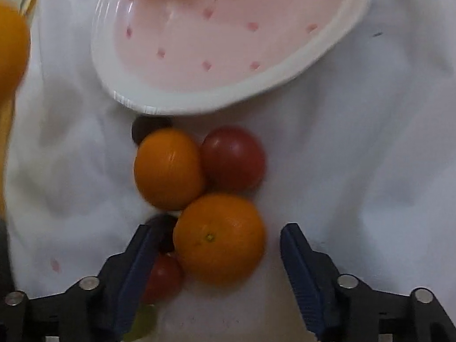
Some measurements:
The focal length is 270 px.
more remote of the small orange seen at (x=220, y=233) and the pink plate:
the pink plate
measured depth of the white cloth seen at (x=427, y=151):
8.8 centimetres
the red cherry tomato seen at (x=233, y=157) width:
2.9 centimetres
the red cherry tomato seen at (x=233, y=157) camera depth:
12.2 centimetres
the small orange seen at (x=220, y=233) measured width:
4.2 centimetres
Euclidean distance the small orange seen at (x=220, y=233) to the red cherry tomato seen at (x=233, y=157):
3.4 centimetres
